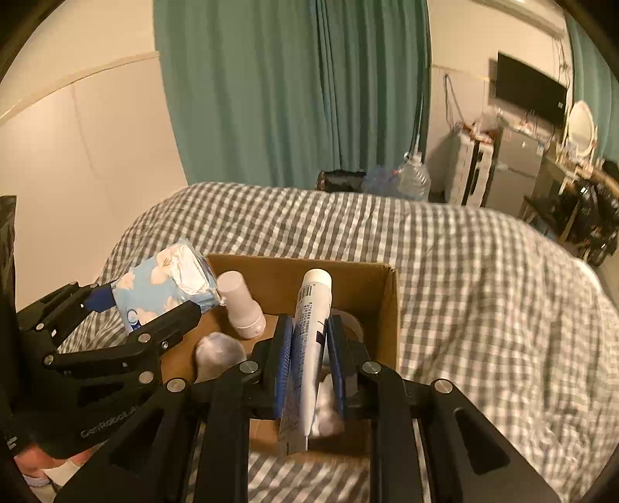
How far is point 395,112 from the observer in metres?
1.70

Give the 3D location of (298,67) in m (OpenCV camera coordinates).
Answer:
(-0.078, -1.423, 1.330)

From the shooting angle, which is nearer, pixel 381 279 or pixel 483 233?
pixel 381 279

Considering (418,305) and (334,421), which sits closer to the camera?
(334,421)

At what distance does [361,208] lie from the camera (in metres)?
0.41

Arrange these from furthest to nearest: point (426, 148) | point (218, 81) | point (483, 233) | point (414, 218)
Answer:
point (426, 148) > point (218, 81) > point (414, 218) > point (483, 233)

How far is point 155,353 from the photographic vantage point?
0.10 metres

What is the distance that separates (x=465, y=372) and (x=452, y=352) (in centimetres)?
3.0

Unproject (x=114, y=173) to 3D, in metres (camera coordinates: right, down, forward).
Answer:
(-0.584, -0.259, 0.500)

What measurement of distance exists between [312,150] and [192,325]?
1953 millimetres

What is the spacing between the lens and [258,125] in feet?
3.84

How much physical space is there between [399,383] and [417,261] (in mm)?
287

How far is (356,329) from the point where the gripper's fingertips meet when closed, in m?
0.16

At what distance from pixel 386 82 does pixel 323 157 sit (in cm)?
92.9

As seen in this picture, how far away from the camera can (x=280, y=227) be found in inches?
15.52

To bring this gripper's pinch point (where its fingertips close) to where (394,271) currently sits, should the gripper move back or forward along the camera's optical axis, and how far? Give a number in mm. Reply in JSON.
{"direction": "forward", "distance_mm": 98}

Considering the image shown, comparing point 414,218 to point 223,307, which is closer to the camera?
point 223,307

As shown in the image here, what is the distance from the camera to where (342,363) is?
81 millimetres

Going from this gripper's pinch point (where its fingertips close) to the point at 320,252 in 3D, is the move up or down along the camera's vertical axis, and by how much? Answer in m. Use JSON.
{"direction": "up", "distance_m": 0.049}

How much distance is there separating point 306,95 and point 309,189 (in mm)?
801

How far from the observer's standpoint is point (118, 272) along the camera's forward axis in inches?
13.49

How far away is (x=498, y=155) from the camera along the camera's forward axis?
116.3 centimetres

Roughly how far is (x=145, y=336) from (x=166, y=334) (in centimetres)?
1.4

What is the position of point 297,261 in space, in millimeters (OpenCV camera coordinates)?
(-12, 1, 253)

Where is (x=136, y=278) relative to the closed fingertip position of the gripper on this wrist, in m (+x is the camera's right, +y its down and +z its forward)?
(-0.123, -0.024, 0.007)

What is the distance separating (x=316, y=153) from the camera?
6.362ft

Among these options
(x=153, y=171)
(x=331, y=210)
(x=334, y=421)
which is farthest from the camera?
(x=153, y=171)
